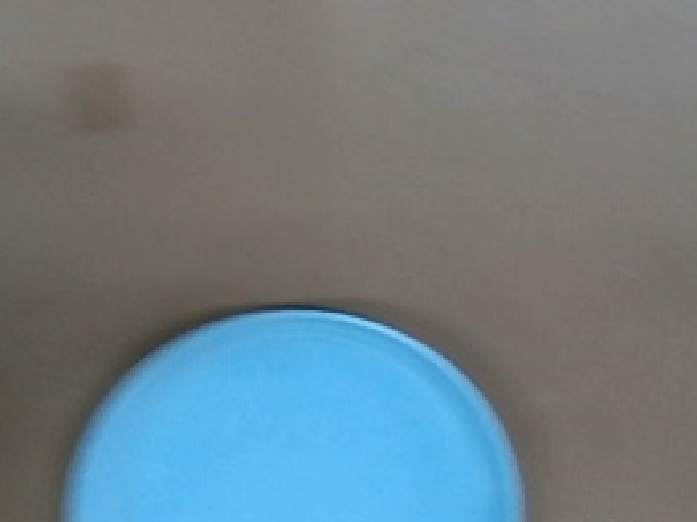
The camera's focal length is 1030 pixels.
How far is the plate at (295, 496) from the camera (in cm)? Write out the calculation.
True size ~ 20.4 cm
Opposite edges: (64, 518), (520, 518)
Apparent size = 520 - 64 = 456 px
Distance = focal length * true size / apparent size = 1030 * 20.4 / 456 = 46.1 cm
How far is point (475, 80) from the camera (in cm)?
45.8
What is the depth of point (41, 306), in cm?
46.0
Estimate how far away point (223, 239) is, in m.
0.461
